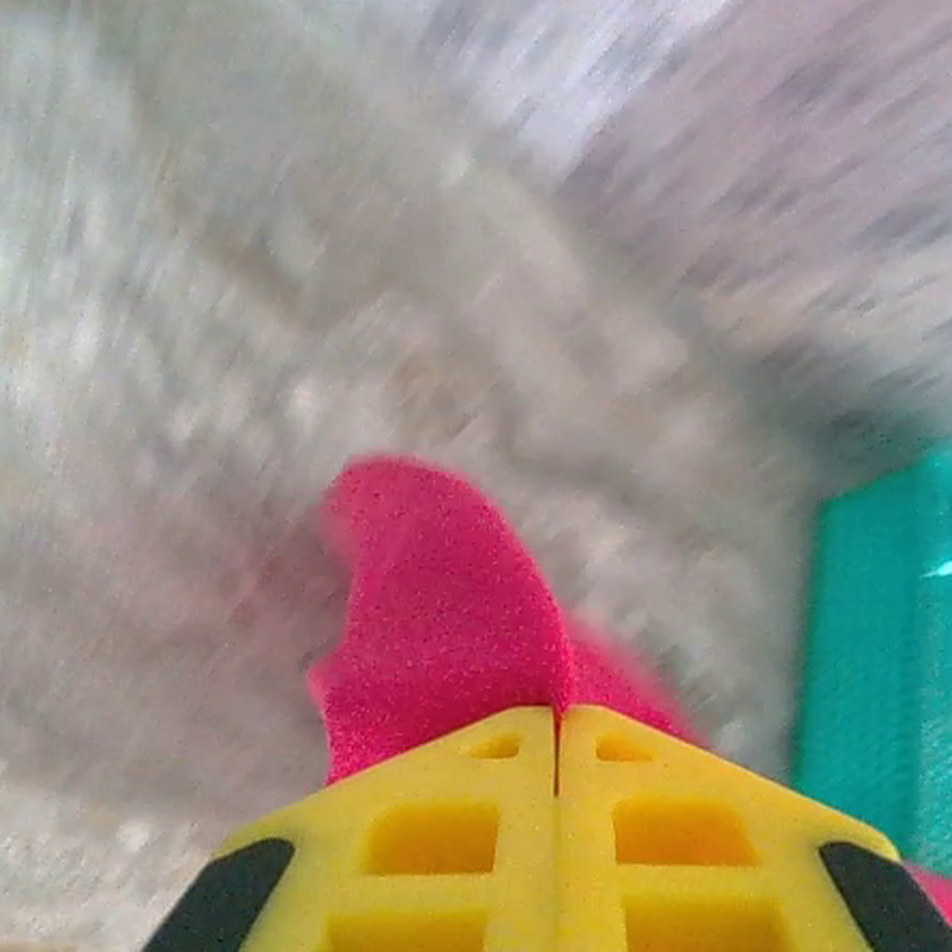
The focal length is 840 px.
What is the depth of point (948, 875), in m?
0.707
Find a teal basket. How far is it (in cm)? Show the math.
Location: (912, 674)
Endpoints: (910, 468), (910, 858)
Span in pixels = 858 - 468 = 390 px
Physical span ≈ 27.4 cm
Depth = focal length * physical span / span in pixels = 840 * 27.4 / 390 = 59.0 cm
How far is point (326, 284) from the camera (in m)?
0.369
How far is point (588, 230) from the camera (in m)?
0.516
